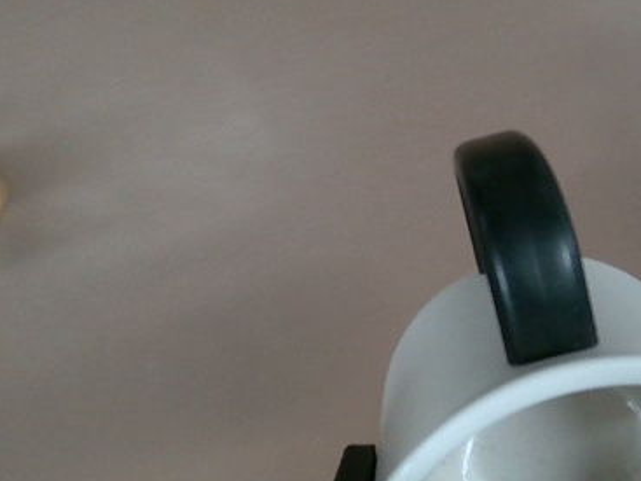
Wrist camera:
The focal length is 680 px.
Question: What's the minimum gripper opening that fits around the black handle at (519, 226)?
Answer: about 0.017 meters

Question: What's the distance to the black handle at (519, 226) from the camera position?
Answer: about 0.111 meters

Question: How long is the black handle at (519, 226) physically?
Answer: about 0.040 meters

